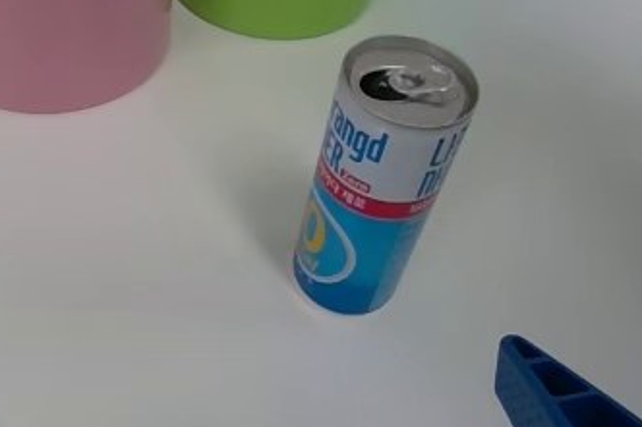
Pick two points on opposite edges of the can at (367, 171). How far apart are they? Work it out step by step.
True size ≈ 4.8 cm
Edge pixels: (320, 156), (435, 194)
Size in pixels = sqrt((435 - 320)^2 + (194 - 156)^2) = 121 px
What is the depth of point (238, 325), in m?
0.35
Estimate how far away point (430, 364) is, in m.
0.34
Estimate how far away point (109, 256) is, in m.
0.38
